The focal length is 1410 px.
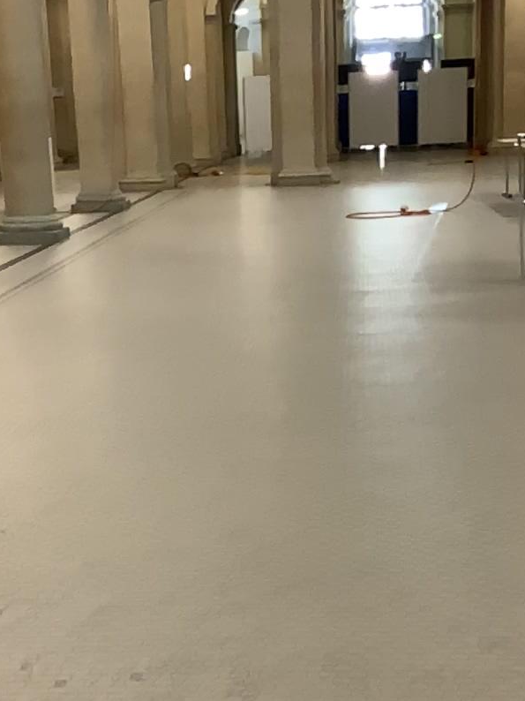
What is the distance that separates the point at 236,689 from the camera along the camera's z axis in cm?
358

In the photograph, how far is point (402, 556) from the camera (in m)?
4.52

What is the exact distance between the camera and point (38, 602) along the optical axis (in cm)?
424

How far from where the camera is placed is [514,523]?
188 inches
